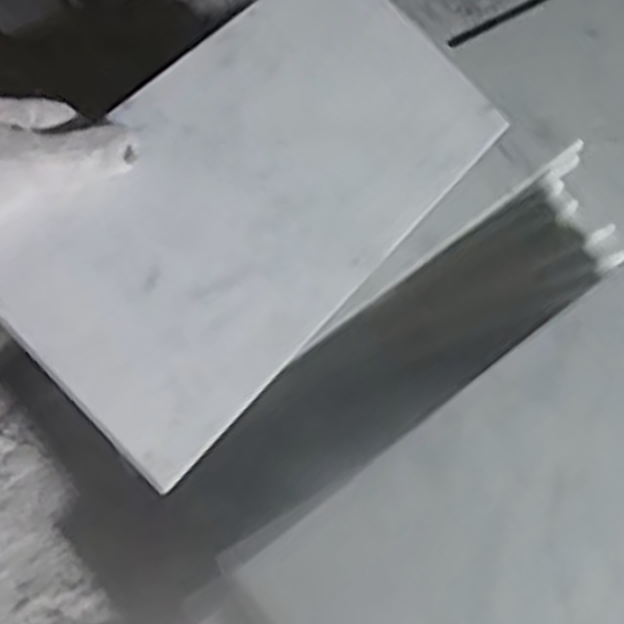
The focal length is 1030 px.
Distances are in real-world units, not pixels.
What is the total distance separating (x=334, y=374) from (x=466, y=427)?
15.6cm

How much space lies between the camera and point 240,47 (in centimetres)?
55.6

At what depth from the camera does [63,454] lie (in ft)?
2.034

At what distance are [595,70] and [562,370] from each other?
428 millimetres

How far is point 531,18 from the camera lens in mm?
877

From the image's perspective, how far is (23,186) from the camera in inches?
18.01

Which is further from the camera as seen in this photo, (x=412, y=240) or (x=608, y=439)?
(x=412, y=240)

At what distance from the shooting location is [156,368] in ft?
1.593

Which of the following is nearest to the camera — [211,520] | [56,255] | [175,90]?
[56,255]

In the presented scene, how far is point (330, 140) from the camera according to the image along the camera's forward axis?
0.567 metres

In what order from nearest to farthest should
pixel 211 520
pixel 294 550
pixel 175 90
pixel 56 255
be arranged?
pixel 294 550
pixel 56 255
pixel 175 90
pixel 211 520

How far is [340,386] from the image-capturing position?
0.610 m

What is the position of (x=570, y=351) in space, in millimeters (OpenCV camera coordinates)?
(119, 17, 495)

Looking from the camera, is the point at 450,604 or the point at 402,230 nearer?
the point at 450,604

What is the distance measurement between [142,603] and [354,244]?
224 millimetres

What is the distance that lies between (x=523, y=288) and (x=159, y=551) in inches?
10.60

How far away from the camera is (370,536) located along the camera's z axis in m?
0.437

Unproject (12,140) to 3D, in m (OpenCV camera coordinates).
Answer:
(-0.139, -0.079, 0.465)

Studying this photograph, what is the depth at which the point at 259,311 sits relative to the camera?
1.686 ft

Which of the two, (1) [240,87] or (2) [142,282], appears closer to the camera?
(2) [142,282]

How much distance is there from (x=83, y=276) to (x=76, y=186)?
4.3cm

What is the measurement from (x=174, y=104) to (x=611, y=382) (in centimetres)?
25.3

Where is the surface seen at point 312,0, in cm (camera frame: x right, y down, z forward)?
(0.1, -18.0, 58.5)
